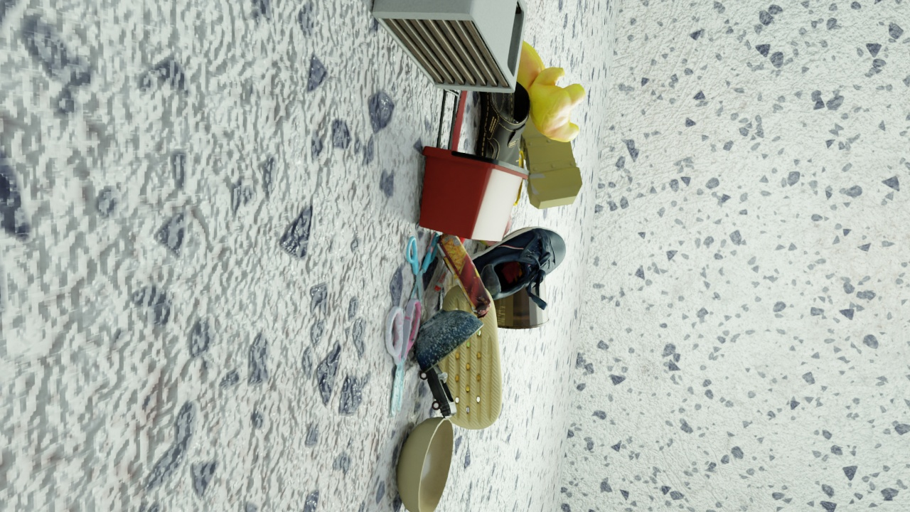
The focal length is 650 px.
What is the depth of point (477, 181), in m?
0.859
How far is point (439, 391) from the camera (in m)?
0.992
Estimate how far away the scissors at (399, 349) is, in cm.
89.5
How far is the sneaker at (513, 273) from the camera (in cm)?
116.3
